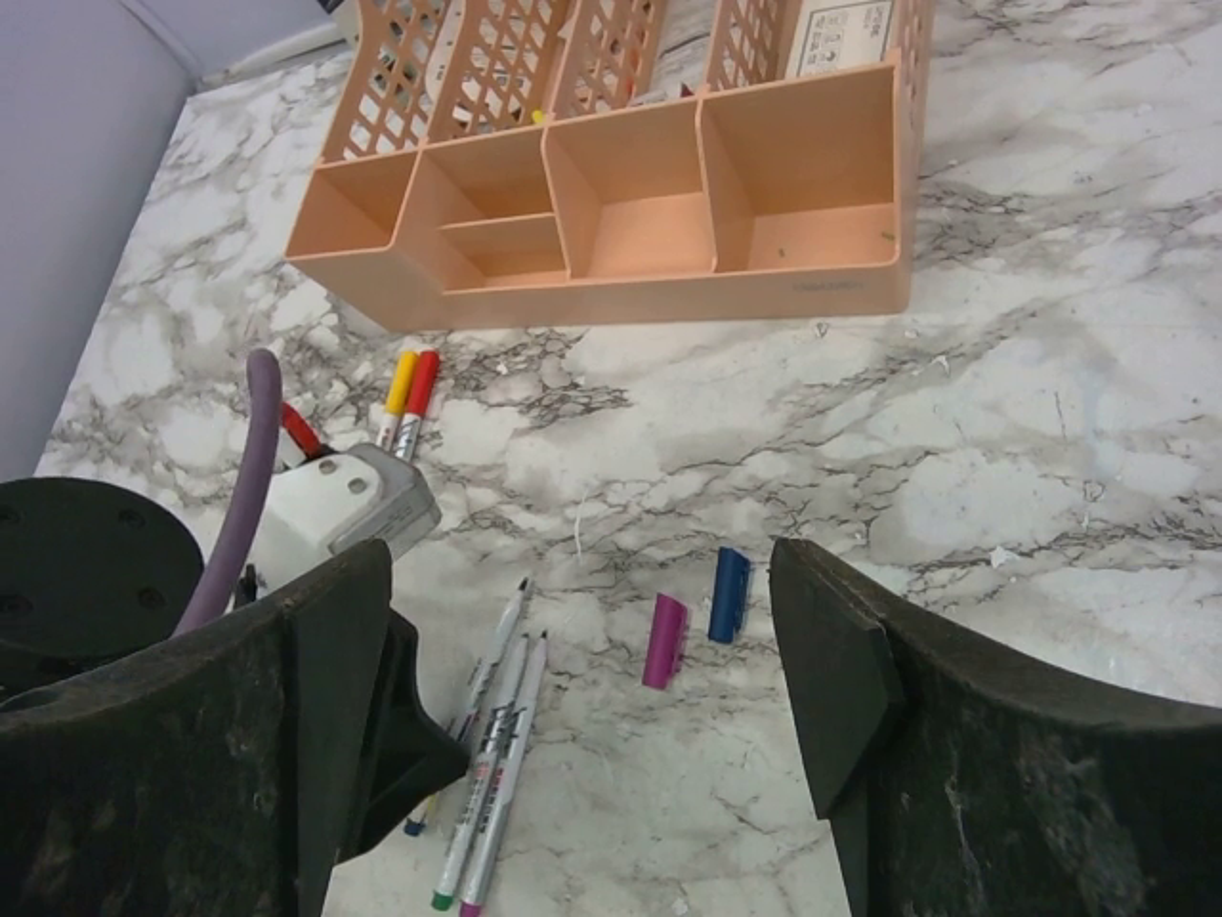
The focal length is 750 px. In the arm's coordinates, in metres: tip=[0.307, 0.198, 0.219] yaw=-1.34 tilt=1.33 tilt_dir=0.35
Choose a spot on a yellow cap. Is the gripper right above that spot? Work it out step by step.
Yellow cap: pixel (401, 383)
Spot straight below the gripper: (806, 680)
Error right in the picture ~ -0.220 m
Error up in the picture ~ 0.191 m
Picture right, in the arm's axes = (cos(yaw), sin(yaw)) = (cos(-1.34), sin(-1.34)) = (0.229, -0.973)
Picture up, in the arm's axes = (-sin(yaw), cos(yaw)) = (0.973, 0.229)
Move = error right * picture right + error up * picture up = -0.220 * (0.229, -0.973) + 0.191 * (0.973, 0.229) = (0.135, 0.258) m
New position = tip + move = (0.307, 0.198) + (0.135, 0.258) = (0.442, 0.456) m
Distance to move = sqrt(0.135**2 + 0.258**2) = 0.291 m
Lined up (within 0.02 m)? 0.291 >= 0.02, so no
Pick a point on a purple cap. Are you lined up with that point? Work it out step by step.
Purple cap: pixel (669, 631)
Spot straight below the gripper: (806, 680)
Error right in the picture ~ -0.057 m
Error up in the picture ~ 0.025 m
Picture right, in the arm's axes = (cos(yaw), sin(yaw)) = (cos(-1.34), sin(-1.34)) = (0.229, -0.973)
Picture up, in the arm's axes = (-sin(yaw), cos(yaw)) = (0.973, 0.229)
Move = error right * picture right + error up * picture up = -0.057 * (0.229, -0.973) + 0.025 * (0.973, 0.229) = (0.011, 0.061) m
New position = tip + move = (0.307, 0.198) + (0.011, 0.061) = (0.318, 0.259) m
Distance to move = sqrt(0.011**2 + 0.061**2) = 0.062 m
Lined up (within 0.02 m)? 0.062 >= 0.02, so no
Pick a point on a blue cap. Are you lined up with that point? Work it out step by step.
Blue cap: pixel (732, 564)
Spot straight below the gripper: (806, 680)
Error right in the picture ~ -0.024 m
Error up in the picture ~ 0.051 m
Picture right, in the arm's axes = (cos(yaw), sin(yaw)) = (cos(-1.34), sin(-1.34)) = (0.229, -0.973)
Picture up, in the arm's axes = (-sin(yaw), cos(yaw)) = (0.973, 0.229)
Move = error right * picture right + error up * picture up = -0.024 * (0.229, -0.973) + 0.051 * (0.973, 0.229) = (0.044, 0.035) m
New position = tip + move = (0.307, 0.198) + (0.044, 0.035) = (0.351, 0.233) m
Distance to move = sqrt(0.044**2 + 0.035**2) = 0.056 m
Lined up (within 0.02 m)? 0.056 >= 0.02, so no
